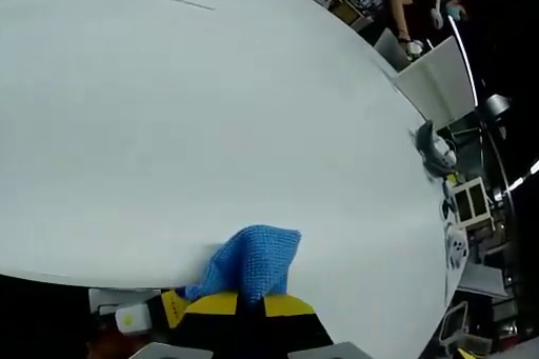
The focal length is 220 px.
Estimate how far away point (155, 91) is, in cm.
15.0
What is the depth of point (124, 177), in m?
0.122
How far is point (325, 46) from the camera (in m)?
0.391
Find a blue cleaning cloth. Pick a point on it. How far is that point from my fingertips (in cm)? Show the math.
Where the fingertips would meet: at (240, 289), depth ≈ 12.4 cm
Blue cleaning cloth: at (252, 263), depth ≈ 11.5 cm
Ahead = object depth - fingertip depth = 11.5 - 12.4 = -0.9 cm
Right of the fingertips ≈ 0.6 cm
Down from the fingertips ≈ -1.9 cm
Straight-line distance = √(ahead² + right² + down²) = √((-0.9)² + 0.6² + (-1.9)²) = 2.2 cm
